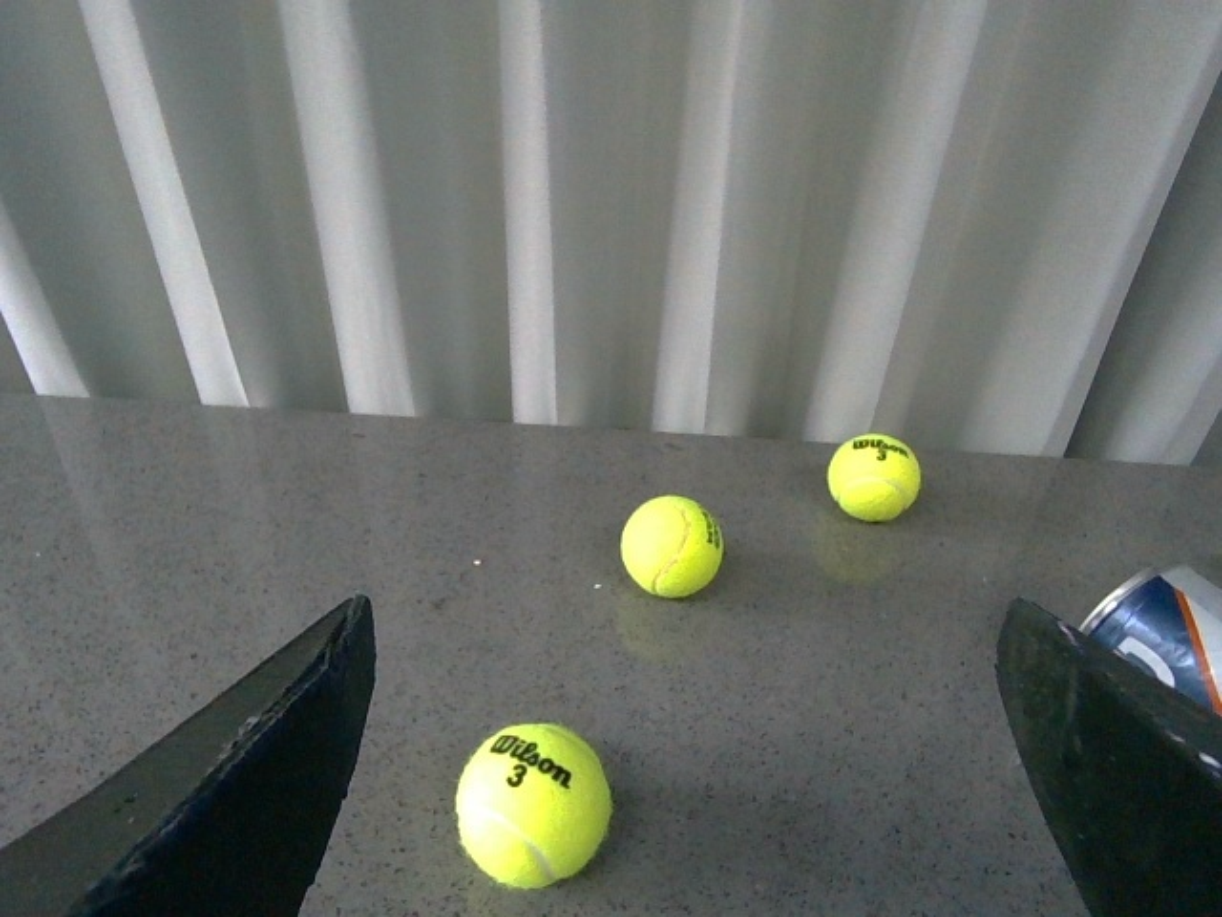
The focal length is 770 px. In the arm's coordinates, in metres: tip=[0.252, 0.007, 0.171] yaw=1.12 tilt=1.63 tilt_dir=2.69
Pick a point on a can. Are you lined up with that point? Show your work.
Can: pixel (1159, 619)
Where the gripper would land if lowered vertically: below the picture
Offset right in the picture ≈ 0.222 m
Offset up in the picture ≈ 0.168 m
Picture right, in the arm's axes = (cos(yaw), sin(yaw)) = (cos(1.12), sin(1.12)) = (0.436, 0.900)
Picture up, in the arm's axes = (-sin(yaw), cos(yaw)) = (-0.900, 0.436)
Move = offset right × picture right + offset up × picture up = 0.222 × (0.436, 0.900) + 0.168 × (-0.900, 0.436) = (-0.054, 0.273) m
Target = tip + move = (0.252, 0.007) + (-0.054, 0.273) = (0.198, 0.280) m
Distance to move = √((-0.054)² + 0.273²) = 0.278 m
Lined up (within 0.02 m)? 0.278 ≥ 0.02, so no
